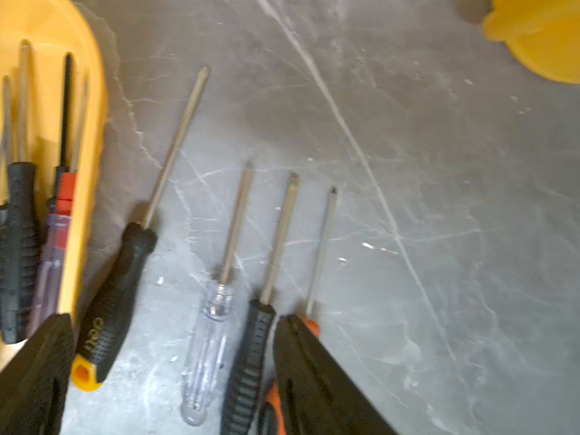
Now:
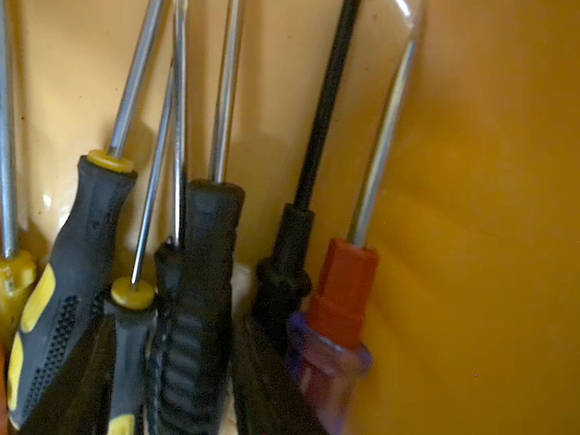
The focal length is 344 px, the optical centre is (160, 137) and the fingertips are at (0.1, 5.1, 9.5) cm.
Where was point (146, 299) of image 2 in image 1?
out of view
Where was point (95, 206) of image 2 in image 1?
out of view
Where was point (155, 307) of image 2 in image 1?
out of view
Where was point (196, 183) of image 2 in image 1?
[12, 163]
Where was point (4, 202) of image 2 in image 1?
out of view
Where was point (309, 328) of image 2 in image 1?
[54, 214]
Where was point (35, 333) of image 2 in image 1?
out of view
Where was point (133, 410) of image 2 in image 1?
out of view
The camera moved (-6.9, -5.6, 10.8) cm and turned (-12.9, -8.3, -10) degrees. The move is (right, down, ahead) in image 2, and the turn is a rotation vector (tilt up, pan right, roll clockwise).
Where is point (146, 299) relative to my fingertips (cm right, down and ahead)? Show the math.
In image 1: out of view, so can't triangulate
Depth ≈ 10.9 cm
Right of the camera ≈ -0.5 cm
Down from the camera ≈ 4.8 cm
Offset = (right, down, depth) − fingertips = (-0.5, 4.8, 10.9) − (0.1, 5.1, 9.5) = (-0.6, -0.3, 1.4) cm
Would the fingertips close on that exact spot? maybe
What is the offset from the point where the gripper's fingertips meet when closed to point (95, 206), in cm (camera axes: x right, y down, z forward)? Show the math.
In image 1: out of view, so can't triangulate
Depth ≈ 10.0 cm
Right of the camera = (x − centre x) × depth ÷ focal length = (95 − 160) × 10.0 ÷ 344 = -1.9 cm
Down from the camera = (y − centre y) × depth ÷ focal length = (206 − 137) × 10.0 ÷ 344 = 2.0 cm
Offset = (right, down, depth) − fingertips = (-1.9, 2.0, 10.0) − (0.1, 5.1, 9.5) = (-2.0, -3.1, 0.5) cm
Would the fingertips close on that exact spot? no
